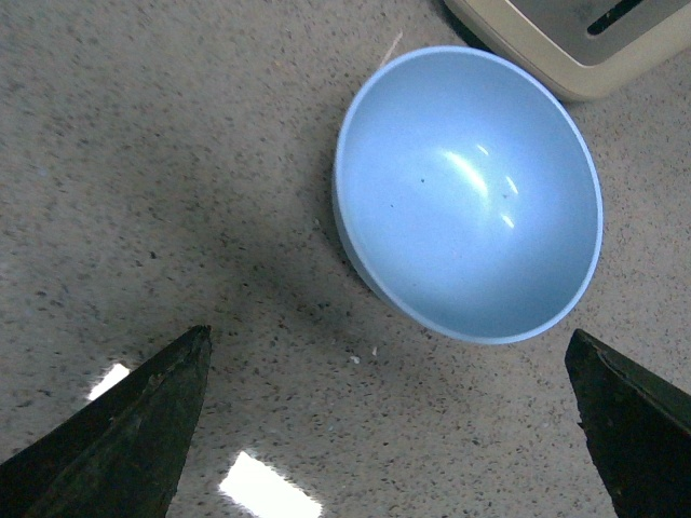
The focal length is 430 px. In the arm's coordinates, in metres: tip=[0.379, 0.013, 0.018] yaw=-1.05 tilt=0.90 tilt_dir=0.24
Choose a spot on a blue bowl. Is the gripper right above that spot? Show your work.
Blue bowl: pixel (469, 200)
Going straight down, the gripper lands at: (287, 375)
Error right in the picture: about 0.095 m
Error up in the picture: about 0.099 m
Picture right, in the arm's axes = (cos(yaw), sin(yaw)) = (cos(-1.05), sin(-1.05)) = (0.498, -0.867)
Picture up, in the arm's axes = (-sin(yaw), cos(yaw)) = (0.867, 0.498)
Move = error right * picture right + error up * picture up = 0.095 * (0.498, -0.867) + 0.099 * (0.867, 0.498) = (0.133, -0.033) m
Target = tip + move = (0.379, 0.013) + (0.133, -0.033) = (0.512, -0.020) m
Distance to move = sqrt(0.133^2 + (-0.033)^2) = 0.137 m
Lined up (within 0.02 m)? 0.137 >= 0.02, so no
